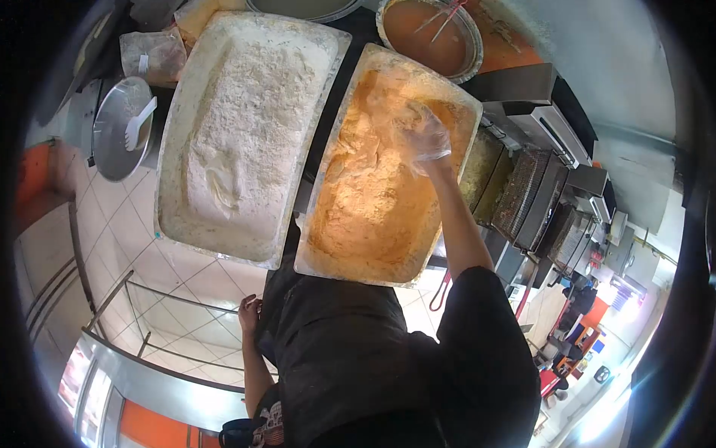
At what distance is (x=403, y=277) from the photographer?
601mm

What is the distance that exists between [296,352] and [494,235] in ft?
2.764

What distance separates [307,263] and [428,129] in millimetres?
379

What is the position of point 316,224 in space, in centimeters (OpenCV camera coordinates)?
(-10.5, 0.1, 58.2)

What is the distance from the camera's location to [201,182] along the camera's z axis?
452mm

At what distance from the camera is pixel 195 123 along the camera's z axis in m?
0.403

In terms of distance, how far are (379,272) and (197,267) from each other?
4.323 feet

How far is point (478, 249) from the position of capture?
0.388 meters

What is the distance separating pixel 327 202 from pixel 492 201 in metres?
0.632

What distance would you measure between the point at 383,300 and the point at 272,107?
20.19 inches

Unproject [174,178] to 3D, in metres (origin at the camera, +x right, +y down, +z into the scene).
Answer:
(-0.421, -0.108, 0.401)

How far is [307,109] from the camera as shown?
49.4cm

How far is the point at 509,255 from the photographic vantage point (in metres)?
0.829

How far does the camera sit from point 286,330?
1.402 feet

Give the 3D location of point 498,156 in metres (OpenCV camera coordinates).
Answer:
(0.508, -0.253, 0.715)

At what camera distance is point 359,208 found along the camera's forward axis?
61.1 cm

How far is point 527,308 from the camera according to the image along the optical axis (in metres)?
2.477

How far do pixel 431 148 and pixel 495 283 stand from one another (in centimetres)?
27.1
